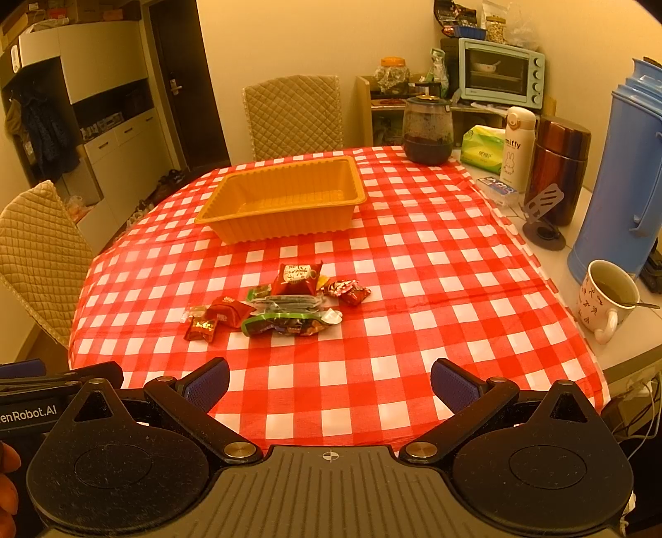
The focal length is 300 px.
The estimated depth of the spot at pixel 334,282 from the camera is 38 cm.
The estimated depth of the spot at pixel 305,151 from the camera is 132 cm.
The camera is separated from the spot at pixel 260,255 by 48 cm.
From the lens, the spot at pixel 399,397 is about 28 cm away.
Looking at the spot at pixel 111,78 and the spot at pixel 533,132, what sits nearer the lens is the spot at pixel 533,132.
The depth of the spot at pixel 239,177 is 60 cm.
Measured point to point, the spot at pixel 334,282 and the spot at pixel 399,397 are 16 cm apart.
